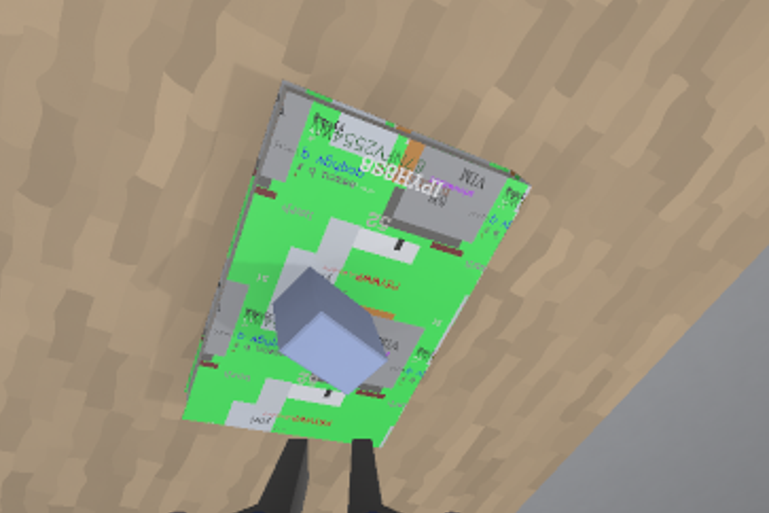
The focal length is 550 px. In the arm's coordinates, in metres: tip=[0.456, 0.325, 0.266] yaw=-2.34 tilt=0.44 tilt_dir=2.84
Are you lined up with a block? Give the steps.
Block: at (327, 331)
Where the gripper would land: (278, 198)
Error right in the image ≈ 0.017 m
Error up in the image ≈ -0.053 m
Image right, in the arm's axes = (cos(yaw), sin(yaw)) = (cos(-2.34), sin(-2.34)) = (-0.696, -0.718)
Image up, in the arm's axes = (-sin(yaw), cos(yaw)) = (0.718, -0.696)
Move = error right · image right + error up · image up = 0.017 · (-0.696, -0.718) + (-0.053) · (0.718, -0.696) = (-0.050, 0.025) m
Target = tip + move = (0.456, 0.325) + (-0.050, 0.025) = (0.406, 0.350) m
Length of the move = √((-0.050)² + 0.025²) = 0.056 m
Lined up (within 0.02 m)? 0.056 ≥ 0.02, so no
